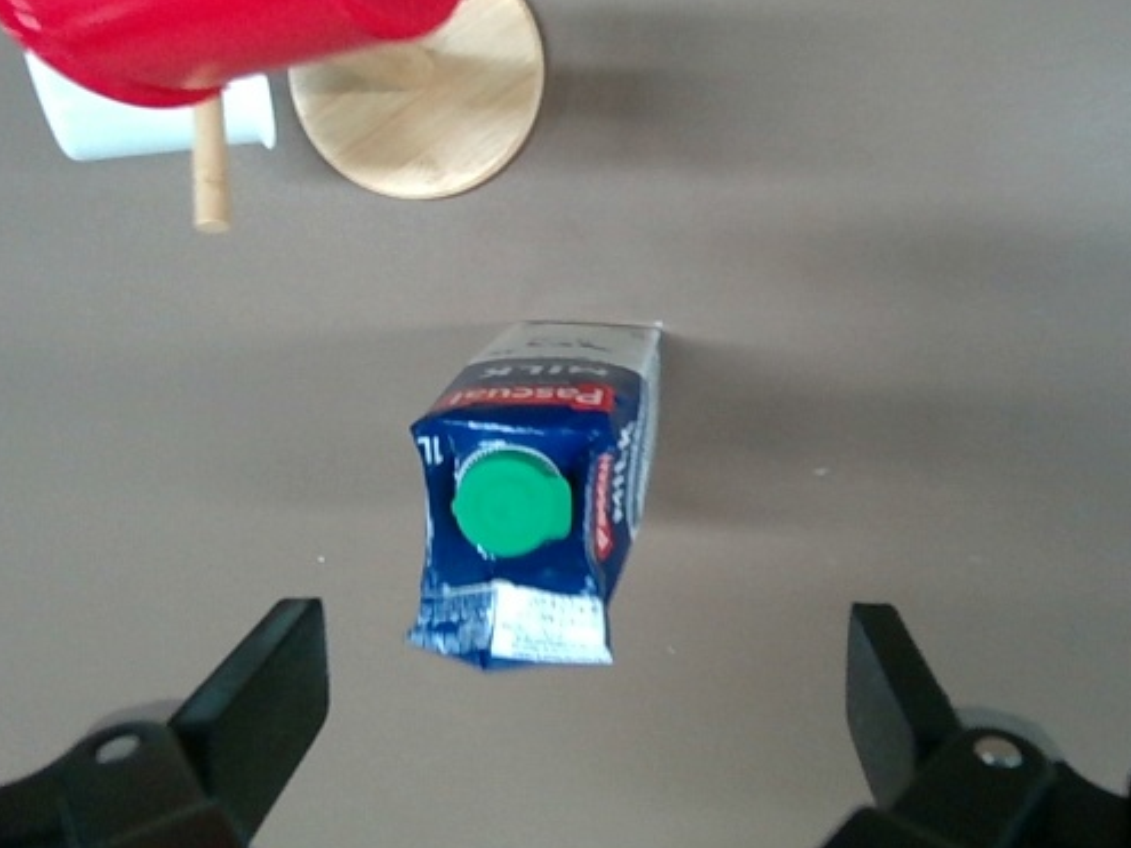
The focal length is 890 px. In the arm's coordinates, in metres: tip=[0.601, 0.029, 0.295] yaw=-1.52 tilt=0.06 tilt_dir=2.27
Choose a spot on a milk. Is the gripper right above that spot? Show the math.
Milk: at (533, 504)
Spot straight below the gripper: (630, 453)
Offset right in the picture ≈ -0.026 m
Offset up in the picture ≈ -0.005 m
Picture right, in the arm's axes = (cos(yaw), sin(yaw)) = (cos(-1.52), sin(-1.52)) = (0.051, -0.999)
Picture up, in the arm's axes = (-sin(yaw), cos(yaw)) = (0.999, 0.051)
Move = offset right × picture right + offset up × picture up = -0.026 × (0.051, -0.999) + (-0.005) × (0.999, 0.051) = (-0.006, 0.026) m
Goal = tip + move = (0.601, 0.029) + (-0.006, 0.026) = (0.595, 0.055) m
Length of the move = √((-0.006)² + 0.026²) = 0.027 m
Lined up (within 0.02 m)? 0.027 ≥ 0.02, so no
